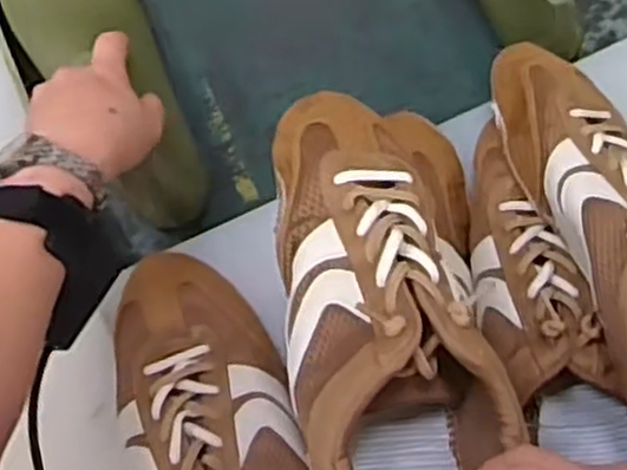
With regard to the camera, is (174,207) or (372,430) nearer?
(372,430)

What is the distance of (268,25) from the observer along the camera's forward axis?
0.684m

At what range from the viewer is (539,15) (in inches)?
22.47

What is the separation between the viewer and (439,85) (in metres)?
0.645

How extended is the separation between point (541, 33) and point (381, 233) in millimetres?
250

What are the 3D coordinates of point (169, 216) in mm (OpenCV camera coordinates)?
(-98, -13, 601)

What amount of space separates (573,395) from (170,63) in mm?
388

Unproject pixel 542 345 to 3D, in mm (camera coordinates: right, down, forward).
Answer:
(128, 62, 472)

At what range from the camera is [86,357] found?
0.578m

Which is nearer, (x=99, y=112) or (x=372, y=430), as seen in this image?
(x=372, y=430)

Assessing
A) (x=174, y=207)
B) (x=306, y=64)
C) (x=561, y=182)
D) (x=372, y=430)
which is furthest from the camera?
(x=306, y=64)

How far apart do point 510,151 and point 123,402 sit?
27.8 centimetres

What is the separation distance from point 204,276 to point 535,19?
0.922ft

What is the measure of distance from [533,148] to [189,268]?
0.752 ft

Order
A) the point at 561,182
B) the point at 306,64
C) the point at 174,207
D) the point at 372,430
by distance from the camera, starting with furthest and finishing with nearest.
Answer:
the point at 306,64, the point at 174,207, the point at 561,182, the point at 372,430

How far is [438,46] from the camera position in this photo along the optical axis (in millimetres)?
652

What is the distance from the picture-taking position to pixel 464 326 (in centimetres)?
37.0

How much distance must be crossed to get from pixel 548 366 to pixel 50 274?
10.60 inches

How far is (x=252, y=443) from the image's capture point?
19.77 inches

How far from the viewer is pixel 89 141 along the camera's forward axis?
1.634 feet

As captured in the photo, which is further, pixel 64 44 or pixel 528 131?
pixel 64 44

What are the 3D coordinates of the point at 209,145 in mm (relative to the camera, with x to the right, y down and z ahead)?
(-76, -66, 651)

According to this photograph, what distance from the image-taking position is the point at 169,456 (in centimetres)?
50.3
